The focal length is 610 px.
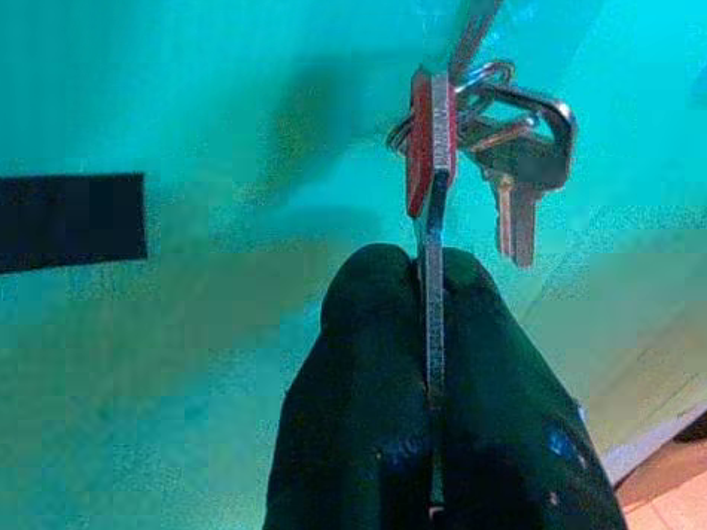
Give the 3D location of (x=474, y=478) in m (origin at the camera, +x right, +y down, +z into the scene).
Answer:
(0.012, 0.022, 0.063)

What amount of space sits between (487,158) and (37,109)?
6.4 centimetres

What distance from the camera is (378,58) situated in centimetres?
8.5

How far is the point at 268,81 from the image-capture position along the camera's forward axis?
8.0 centimetres

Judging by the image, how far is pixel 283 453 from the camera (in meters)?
0.068

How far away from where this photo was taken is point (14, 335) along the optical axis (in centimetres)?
8.9

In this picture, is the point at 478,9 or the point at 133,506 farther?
the point at 133,506

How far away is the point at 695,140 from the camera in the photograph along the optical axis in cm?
14.3

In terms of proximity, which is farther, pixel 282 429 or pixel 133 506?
pixel 133 506

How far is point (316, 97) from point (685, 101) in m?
0.090

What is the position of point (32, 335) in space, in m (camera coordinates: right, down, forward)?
(-0.048, 0.010, 0.091)

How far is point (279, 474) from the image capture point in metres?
0.066

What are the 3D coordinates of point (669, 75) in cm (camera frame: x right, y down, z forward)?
(6.3, -3.8, 11.9)

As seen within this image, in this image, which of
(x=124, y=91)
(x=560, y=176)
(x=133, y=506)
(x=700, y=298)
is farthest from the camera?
(x=700, y=298)

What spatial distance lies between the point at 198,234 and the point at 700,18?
0.100m

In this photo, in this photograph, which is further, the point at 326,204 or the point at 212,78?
the point at 326,204

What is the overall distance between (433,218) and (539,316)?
0.354 feet

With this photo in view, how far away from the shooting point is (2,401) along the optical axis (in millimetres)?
98

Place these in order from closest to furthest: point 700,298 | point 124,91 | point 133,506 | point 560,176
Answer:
point 124,91 < point 560,176 < point 133,506 < point 700,298

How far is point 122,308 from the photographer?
0.314ft

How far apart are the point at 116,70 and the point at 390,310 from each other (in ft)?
0.148

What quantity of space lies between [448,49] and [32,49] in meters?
0.056

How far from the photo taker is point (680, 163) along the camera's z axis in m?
0.148
